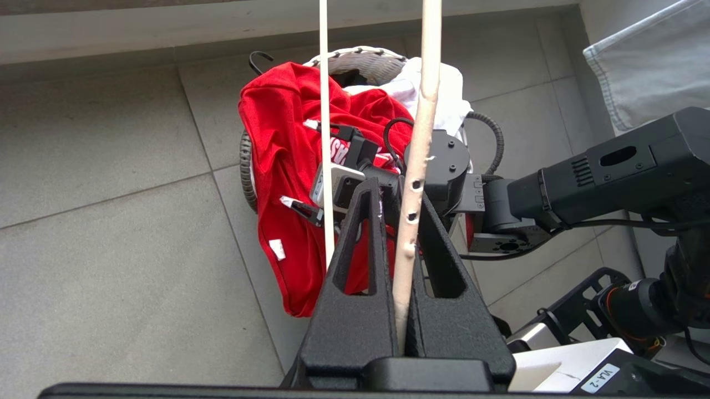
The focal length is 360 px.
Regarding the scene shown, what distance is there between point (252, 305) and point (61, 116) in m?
0.520

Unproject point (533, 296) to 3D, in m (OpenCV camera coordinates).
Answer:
(0.599, 0.307, 1.197)

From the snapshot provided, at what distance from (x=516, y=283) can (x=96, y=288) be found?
112.7 cm

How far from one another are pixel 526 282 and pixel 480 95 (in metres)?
0.629

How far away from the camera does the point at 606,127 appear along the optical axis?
134.5 centimetres

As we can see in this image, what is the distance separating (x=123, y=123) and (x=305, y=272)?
0.521m

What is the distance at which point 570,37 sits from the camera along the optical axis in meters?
1.305

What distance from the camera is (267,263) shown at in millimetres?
817

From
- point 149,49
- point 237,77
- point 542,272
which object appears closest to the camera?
point 149,49

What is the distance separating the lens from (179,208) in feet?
2.458

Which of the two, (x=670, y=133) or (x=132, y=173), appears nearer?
(x=670, y=133)

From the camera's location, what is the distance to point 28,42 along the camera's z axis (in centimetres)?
53.8

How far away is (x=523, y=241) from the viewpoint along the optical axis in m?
0.364

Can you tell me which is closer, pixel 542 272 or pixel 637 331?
pixel 637 331

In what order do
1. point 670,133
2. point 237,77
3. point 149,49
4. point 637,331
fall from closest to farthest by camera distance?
point 670,133, point 637,331, point 149,49, point 237,77

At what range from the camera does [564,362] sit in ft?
1.192

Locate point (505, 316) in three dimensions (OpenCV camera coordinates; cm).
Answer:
(48.2, 35.3, 114.0)

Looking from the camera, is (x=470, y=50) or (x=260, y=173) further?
(x=470, y=50)

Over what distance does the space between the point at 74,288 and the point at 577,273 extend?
1478 mm

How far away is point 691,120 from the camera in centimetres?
26.5

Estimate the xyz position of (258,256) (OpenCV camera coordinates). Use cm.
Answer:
(-21.3, 11.6, 80.9)

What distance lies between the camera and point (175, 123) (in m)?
0.754

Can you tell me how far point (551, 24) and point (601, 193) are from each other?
1293 mm
